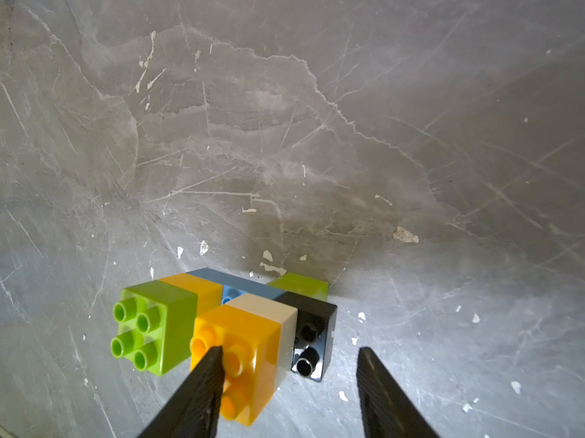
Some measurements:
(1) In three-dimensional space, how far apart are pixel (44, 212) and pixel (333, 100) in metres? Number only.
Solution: 0.399
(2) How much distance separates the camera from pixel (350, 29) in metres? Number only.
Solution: 0.176
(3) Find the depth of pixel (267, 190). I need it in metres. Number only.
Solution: 0.197
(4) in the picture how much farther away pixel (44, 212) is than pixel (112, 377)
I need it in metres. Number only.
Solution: 0.059
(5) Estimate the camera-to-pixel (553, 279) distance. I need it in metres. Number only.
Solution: 0.132
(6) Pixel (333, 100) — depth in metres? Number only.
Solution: 0.179
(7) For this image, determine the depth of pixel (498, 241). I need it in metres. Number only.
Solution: 0.142
